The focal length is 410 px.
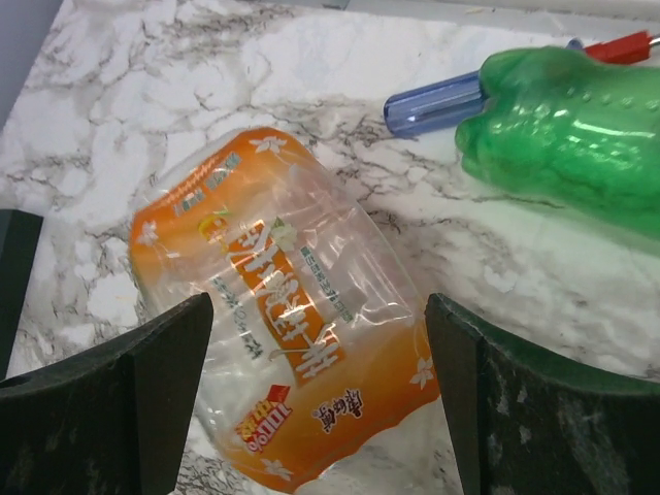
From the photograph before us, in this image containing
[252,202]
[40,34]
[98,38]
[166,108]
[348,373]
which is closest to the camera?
[348,373]

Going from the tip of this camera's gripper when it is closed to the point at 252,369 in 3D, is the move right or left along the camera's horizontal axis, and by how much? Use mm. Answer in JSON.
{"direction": "left", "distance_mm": 26}

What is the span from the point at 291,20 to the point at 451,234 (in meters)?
0.196

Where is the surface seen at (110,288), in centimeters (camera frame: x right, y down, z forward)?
(-17.0, 2.9, 30.6)

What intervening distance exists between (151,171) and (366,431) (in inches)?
10.22

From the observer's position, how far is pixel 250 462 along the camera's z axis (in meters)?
0.152

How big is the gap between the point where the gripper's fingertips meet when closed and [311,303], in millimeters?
6

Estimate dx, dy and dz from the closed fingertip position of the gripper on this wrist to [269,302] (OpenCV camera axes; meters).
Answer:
(-0.019, 0.001, 0.012)

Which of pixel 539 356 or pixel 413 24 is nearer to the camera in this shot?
pixel 539 356

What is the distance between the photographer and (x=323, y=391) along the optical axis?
148 millimetres

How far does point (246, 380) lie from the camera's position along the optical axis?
0.157 m

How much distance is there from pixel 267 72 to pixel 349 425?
0.239 meters

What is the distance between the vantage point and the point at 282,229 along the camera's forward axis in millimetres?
169

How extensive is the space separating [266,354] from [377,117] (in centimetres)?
15.5

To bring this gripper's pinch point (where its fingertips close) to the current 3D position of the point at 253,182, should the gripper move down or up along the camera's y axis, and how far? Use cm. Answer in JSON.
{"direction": "up", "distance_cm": 4.9}

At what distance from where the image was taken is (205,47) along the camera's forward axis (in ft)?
1.038

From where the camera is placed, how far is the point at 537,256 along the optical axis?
18.9cm

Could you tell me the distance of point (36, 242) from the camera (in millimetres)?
356

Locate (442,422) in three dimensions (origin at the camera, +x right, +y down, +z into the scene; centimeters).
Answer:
(5.2, 8.2, 19.2)

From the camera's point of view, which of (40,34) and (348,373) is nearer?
(348,373)

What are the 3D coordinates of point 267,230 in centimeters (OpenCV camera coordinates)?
(-2.7, -0.8, 17.0)

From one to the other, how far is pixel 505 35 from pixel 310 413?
217 mm

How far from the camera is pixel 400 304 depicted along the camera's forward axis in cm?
14.7

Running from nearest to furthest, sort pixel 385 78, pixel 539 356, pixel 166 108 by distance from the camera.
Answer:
pixel 539 356 → pixel 385 78 → pixel 166 108

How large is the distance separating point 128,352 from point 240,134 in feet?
0.398

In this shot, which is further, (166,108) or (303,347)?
(166,108)

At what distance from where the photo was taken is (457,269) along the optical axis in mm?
203
